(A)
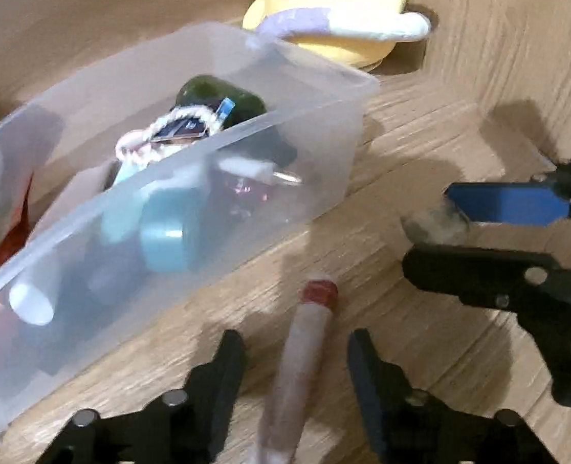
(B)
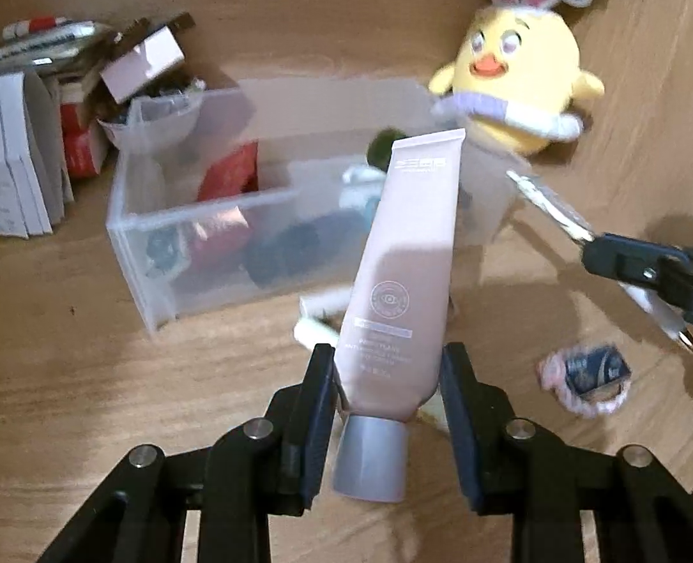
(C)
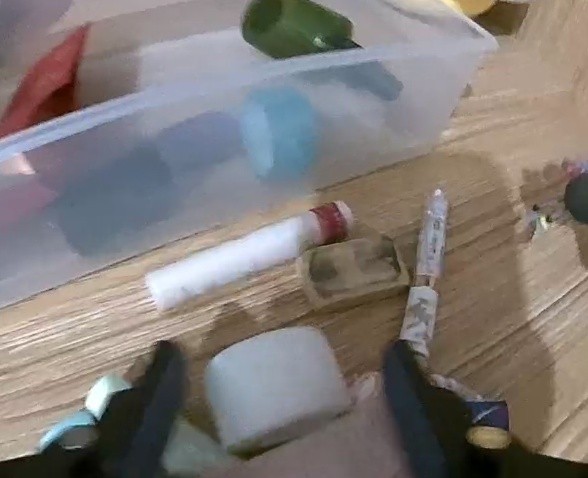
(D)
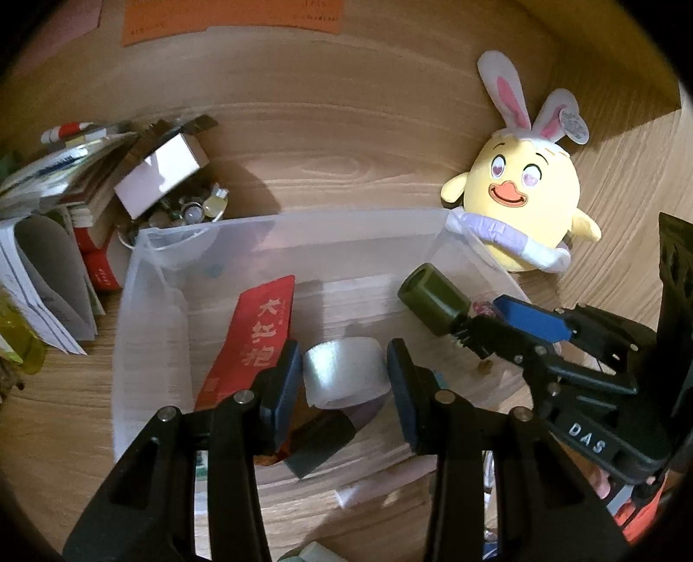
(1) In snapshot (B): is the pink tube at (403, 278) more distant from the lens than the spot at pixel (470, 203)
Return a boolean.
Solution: false
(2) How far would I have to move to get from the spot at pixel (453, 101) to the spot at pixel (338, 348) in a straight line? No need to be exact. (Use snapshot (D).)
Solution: 0.31 meters
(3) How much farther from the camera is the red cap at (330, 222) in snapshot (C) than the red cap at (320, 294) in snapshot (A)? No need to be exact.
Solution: 0.05 meters
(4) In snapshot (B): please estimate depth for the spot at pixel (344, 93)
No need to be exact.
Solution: 0.32 meters
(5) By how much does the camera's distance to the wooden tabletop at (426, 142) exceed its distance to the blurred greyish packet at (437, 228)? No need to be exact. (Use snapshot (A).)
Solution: 0.09 meters
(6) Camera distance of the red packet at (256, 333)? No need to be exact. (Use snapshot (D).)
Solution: 0.16 meters
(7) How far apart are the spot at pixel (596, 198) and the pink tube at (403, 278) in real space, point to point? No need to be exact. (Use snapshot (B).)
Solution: 0.37 meters
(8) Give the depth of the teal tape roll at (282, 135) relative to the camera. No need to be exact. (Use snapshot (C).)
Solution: 0.16 meters
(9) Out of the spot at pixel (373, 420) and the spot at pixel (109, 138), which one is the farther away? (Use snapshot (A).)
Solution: the spot at pixel (109, 138)
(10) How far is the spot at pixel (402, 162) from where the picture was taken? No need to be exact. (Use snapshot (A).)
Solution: 0.20 meters
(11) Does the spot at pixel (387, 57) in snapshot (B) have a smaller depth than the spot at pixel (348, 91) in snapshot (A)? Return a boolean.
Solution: false
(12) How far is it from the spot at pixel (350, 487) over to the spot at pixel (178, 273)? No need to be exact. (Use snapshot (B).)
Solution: 0.14 meters
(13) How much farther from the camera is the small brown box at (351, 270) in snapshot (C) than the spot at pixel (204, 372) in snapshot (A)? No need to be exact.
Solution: 0.08 meters
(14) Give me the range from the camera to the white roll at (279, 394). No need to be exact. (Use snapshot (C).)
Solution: 0.11 meters
